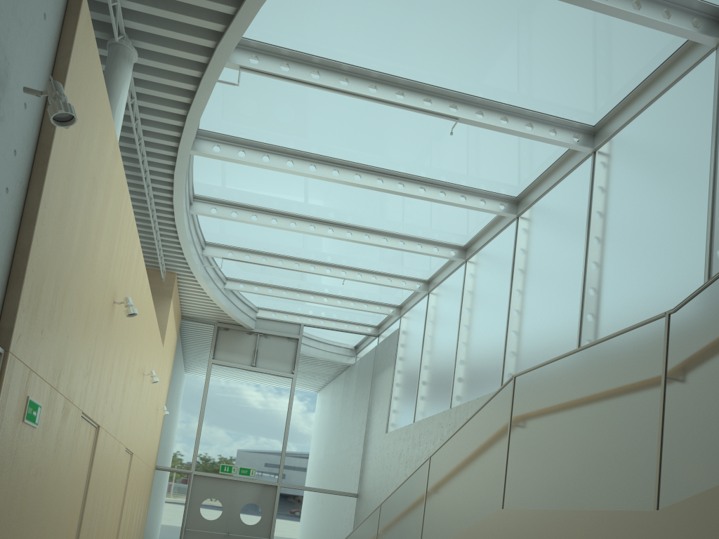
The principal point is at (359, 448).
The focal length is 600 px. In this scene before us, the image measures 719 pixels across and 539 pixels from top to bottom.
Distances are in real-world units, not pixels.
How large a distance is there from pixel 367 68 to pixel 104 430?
4530 mm

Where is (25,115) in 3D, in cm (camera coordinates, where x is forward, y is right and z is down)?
(293, -164, -163)

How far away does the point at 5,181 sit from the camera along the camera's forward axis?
2.82 metres

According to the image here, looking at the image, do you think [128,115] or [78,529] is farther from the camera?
[128,115]

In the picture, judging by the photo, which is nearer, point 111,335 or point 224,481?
point 111,335

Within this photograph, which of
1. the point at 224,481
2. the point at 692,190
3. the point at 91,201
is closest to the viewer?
the point at 91,201

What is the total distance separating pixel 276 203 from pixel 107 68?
408cm

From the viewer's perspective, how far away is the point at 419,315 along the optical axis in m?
12.1

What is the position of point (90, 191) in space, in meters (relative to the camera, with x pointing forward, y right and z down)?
(4.08, -1.84, -1.75)

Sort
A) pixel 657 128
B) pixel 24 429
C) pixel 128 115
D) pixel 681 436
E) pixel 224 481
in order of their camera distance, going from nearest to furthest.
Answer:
pixel 681 436 < pixel 24 429 < pixel 657 128 < pixel 128 115 < pixel 224 481

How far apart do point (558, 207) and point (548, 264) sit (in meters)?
0.71

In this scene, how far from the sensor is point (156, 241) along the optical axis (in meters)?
9.05

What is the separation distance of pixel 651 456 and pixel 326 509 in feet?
38.0

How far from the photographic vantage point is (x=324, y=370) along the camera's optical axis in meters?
14.6

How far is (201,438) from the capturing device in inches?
537

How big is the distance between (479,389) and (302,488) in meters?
6.43

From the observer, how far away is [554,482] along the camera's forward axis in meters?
3.75

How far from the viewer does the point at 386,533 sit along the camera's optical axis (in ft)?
22.5

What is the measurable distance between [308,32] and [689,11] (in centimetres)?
333

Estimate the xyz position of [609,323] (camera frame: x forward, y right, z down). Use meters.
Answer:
(6.04, 2.53, -1.26)

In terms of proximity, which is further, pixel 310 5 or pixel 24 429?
pixel 310 5

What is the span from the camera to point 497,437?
15.0ft

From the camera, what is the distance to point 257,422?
14010 millimetres
